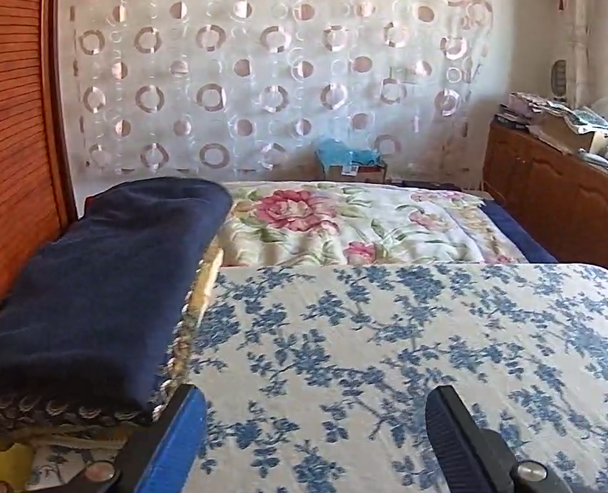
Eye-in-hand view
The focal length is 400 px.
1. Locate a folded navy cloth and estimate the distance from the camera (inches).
101,300, 9.0 in
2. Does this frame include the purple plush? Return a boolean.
False
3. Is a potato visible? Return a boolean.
False
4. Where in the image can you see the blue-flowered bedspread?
386,364
